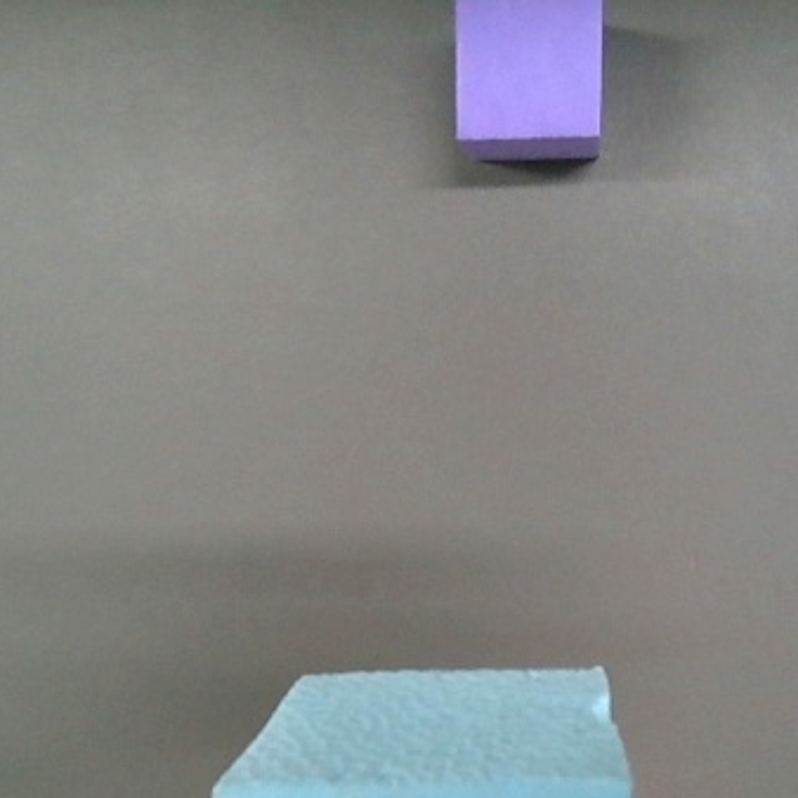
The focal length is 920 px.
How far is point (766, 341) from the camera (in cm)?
44.9
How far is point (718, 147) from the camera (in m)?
0.432
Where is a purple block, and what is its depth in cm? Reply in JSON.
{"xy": [527, 36], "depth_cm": 37.6}
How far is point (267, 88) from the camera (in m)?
0.449
